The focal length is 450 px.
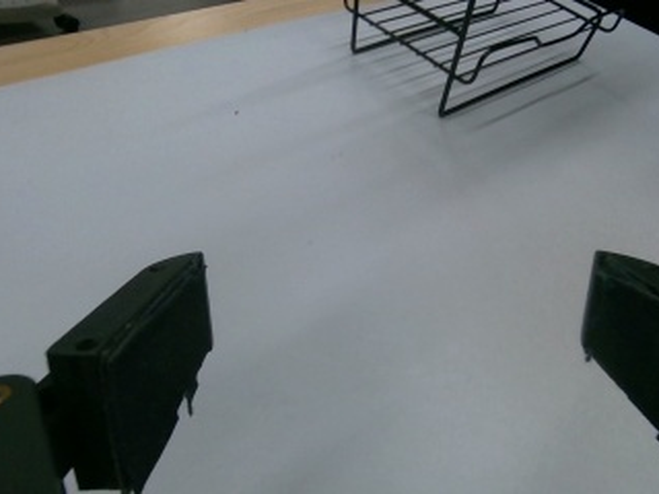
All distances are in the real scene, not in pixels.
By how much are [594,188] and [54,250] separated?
32.8cm

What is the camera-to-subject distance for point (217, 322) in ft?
0.697

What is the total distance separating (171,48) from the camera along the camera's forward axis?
1.197 feet

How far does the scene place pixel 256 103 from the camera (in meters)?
0.326

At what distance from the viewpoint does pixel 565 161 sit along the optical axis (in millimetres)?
313

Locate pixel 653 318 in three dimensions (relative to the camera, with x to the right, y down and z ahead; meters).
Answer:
(0.053, 0.012, 0.071)

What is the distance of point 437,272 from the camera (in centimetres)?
24.0

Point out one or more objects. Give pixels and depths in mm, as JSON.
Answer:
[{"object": "rack", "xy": [476, 40], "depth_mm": 425}]

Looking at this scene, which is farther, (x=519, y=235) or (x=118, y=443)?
(x=519, y=235)

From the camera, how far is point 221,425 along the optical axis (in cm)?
18.2

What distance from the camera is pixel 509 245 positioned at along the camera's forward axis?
0.256 meters

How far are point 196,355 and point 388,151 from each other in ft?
0.797

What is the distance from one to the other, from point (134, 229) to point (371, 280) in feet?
0.425

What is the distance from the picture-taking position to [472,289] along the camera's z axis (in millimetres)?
235

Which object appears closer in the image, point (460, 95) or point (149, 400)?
point (149, 400)

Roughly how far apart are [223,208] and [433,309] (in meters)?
0.130

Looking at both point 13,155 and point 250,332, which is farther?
point 13,155

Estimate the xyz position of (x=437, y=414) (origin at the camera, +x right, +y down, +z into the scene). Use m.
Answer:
(0.047, 0.072, 0.190)
